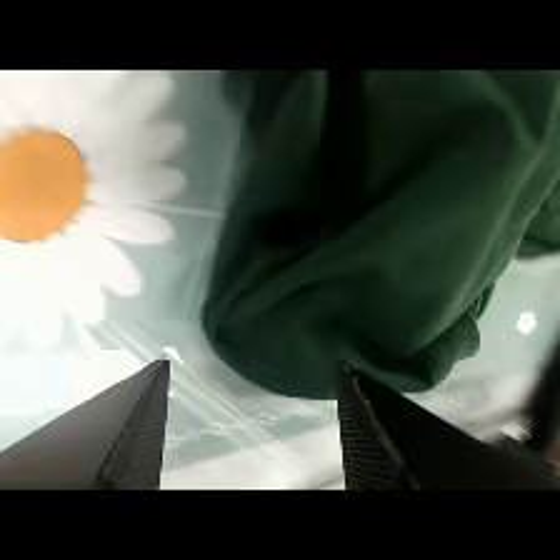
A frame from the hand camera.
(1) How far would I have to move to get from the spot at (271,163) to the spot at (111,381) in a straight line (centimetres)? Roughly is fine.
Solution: ~12 centimetres
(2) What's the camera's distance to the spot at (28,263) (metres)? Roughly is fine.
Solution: ~0.21 metres
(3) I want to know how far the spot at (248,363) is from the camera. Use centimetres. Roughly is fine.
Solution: ~30 centimetres
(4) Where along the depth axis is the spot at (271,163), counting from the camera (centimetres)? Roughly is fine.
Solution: ~26 centimetres
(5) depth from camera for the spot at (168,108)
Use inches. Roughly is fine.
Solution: ~9 inches
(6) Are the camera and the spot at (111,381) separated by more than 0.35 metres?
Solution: nope
